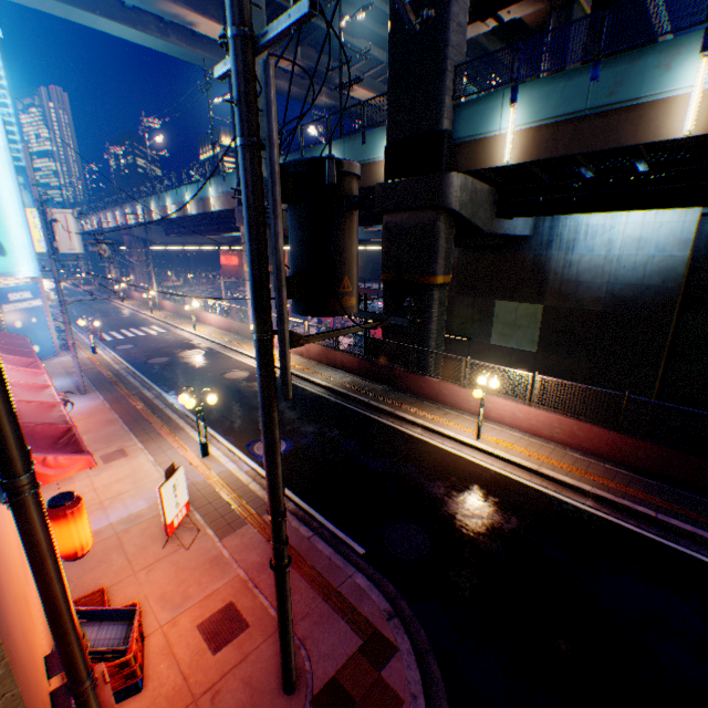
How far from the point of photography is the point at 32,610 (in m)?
4.15

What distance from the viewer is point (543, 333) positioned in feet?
72.0

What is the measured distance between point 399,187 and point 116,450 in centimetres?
1513

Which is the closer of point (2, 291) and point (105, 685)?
point (105, 685)

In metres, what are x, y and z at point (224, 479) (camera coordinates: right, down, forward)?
(-3.71, 3.59, 10.12)

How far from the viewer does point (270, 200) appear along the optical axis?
133 inches

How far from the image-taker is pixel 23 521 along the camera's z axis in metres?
3.14

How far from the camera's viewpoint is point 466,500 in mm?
9578

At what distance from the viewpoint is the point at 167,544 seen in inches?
311

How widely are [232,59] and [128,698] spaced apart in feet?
26.9

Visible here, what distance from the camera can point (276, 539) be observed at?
14.6 ft

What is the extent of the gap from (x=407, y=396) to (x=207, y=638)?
11.3 metres

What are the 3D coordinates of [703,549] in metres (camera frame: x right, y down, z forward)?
(7.90, 4.42, 8.01)

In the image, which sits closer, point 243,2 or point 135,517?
point 243,2

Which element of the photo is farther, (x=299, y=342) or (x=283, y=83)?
(x=283, y=83)

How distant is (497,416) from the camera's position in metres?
13.2

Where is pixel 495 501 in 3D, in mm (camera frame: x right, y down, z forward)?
(3801, 3980, 9539)

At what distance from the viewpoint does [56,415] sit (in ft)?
21.2

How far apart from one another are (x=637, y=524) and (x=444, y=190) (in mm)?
12802

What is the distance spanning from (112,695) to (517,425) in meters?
12.3

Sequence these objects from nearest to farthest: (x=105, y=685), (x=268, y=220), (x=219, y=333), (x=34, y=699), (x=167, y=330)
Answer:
(x=34, y=699)
(x=105, y=685)
(x=268, y=220)
(x=219, y=333)
(x=167, y=330)

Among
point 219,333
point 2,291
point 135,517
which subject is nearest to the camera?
point 135,517

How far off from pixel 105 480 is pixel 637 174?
67.6 ft
